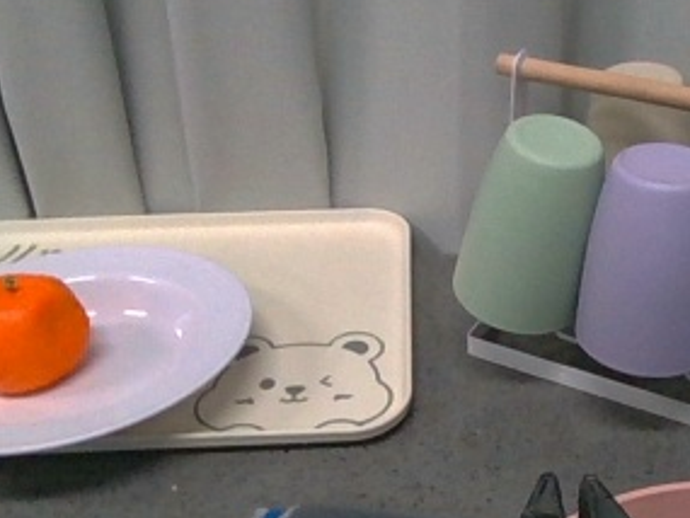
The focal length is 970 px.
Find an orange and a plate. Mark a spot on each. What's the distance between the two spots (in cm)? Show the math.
Orange: pixel (18, 332), depth ≈ 54.1 cm
Plate: pixel (168, 313), depth ≈ 62.9 cm
Offset across the image ≈ 5.9 cm
Depth offset = 62.9 - 54.1 = 8.8 cm
Total distance = sqrt(offset across the image^2 + depth offset^2) = sqrt(5.9^2 + 8.8^2) = 10.6 cm
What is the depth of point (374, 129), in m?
0.718
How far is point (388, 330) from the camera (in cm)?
63.7
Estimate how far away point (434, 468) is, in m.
0.528
